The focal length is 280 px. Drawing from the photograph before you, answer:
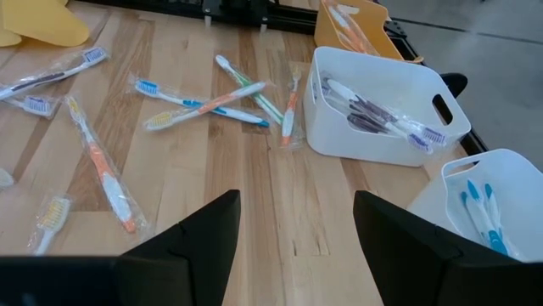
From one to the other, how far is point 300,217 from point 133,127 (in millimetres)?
226

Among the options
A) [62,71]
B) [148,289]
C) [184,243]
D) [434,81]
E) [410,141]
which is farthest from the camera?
[434,81]

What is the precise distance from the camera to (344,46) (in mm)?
436

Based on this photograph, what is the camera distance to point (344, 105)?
0.385 meters

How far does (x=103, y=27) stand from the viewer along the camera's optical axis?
448 millimetres

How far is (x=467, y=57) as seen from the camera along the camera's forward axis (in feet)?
9.221

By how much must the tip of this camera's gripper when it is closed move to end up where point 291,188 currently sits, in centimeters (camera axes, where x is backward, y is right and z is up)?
(-21.8, 1.4, -2.2)

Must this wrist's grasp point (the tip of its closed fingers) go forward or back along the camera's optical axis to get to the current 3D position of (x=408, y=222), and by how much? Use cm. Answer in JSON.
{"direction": "back", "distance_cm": 3.3}

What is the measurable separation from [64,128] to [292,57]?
36.8cm

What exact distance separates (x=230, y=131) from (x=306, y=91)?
0.411 feet

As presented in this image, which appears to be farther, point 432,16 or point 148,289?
point 432,16

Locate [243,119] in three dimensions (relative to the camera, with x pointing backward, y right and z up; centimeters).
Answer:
(-37.4, -3.6, 4.7)

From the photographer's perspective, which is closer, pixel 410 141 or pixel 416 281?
pixel 416 281

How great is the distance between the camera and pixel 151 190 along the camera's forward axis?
289mm

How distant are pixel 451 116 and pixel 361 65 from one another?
141mm

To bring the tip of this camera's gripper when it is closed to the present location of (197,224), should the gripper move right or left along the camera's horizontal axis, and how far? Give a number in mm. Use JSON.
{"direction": "left", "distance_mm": 30}

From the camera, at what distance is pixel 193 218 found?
7.9 centimetres

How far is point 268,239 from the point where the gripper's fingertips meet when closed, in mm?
187

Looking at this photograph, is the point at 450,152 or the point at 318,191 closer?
the point at 318,191

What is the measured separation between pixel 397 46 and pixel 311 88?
368 millimetres

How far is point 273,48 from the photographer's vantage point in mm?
512

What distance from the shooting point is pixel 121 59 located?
1.338ft

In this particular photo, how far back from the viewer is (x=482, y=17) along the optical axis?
3625mm

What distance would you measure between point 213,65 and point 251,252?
0.305 m

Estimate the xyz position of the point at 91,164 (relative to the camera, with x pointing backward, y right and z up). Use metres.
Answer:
(-0.294, -0.192, -0.011)

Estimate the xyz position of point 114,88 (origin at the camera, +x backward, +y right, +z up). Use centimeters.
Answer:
(-36.8, -20.9, 8.8)

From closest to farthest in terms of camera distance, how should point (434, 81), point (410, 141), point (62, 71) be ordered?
point (410, 141) < point (62, 71) < point (434, 81)
